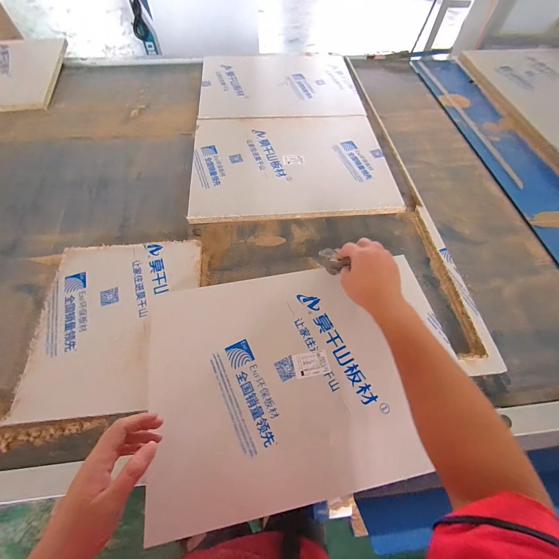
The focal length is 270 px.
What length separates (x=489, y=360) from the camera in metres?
0.495

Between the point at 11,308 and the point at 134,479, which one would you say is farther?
the point at 11,308

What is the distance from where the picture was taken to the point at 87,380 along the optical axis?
474 mm

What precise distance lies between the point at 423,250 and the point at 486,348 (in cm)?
23.9

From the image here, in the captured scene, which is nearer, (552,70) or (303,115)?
(303,115)

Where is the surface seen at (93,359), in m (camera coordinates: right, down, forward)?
(-0.333, 0.143, 0.490)

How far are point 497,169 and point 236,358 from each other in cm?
90.2

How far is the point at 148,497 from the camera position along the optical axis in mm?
373

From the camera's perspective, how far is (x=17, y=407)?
446 mm

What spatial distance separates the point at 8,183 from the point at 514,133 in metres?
1.502

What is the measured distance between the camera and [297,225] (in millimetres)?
668

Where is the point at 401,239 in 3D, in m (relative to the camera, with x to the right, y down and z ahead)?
(0.295, -0.096, 0.660)

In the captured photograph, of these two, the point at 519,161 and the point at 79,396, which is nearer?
the point at 79,396

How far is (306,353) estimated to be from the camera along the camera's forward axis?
1.563ft

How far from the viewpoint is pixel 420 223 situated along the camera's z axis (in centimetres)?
67.0

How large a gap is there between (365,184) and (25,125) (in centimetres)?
103.5

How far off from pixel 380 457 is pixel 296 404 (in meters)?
0.139

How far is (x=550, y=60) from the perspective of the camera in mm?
1091

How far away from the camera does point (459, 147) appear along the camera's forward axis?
0.862 metres

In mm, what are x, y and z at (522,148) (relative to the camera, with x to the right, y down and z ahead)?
(754, -407, 849)

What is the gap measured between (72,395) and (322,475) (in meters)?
0.425

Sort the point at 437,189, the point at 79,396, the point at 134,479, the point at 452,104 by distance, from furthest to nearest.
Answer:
the point at 452,104, the point at 437,189, the point at 79,396, the point at 134,479

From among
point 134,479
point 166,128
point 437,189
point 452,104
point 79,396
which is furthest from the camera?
point 452,104
